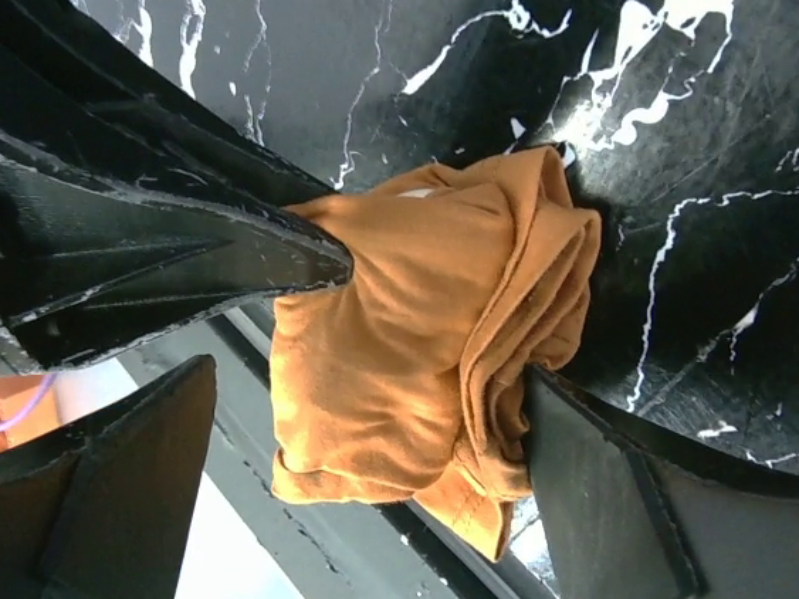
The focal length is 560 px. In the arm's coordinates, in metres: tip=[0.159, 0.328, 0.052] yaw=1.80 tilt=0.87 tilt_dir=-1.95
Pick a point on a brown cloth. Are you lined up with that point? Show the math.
Brown cloth: at (398, 365)
Going straight down, the gripper lands at: (361, 373)
Gap right in the picture ≈ 0.009 m
Gap up in the picture ≈ 0.004 m
Picture right, in the arm's axes = (cos(yaw), sin(yaw)) = (cos(1.80), sin(1.80)) = (-0.227, 0.974)
Picture up, in the arm's axes = (-sin(yaw), cos(yaw)) = (-0.974, -0.227)
Move = gap right × picture right + gap up × picture up = 0.009 × (-0.227, 0.974) + 0.004 × (-0.974, -0.227) = (-0.006, 0.008) m
New position = tip + move = (0.159, 0.328) + (-0.006, 0.008) = (0.153, 0.336) m
Distance to move = √((-0.006)² + 0.008²) = 0.010 m
Lined up (within 0.02 m)? 0.010 < 0.02, so yes
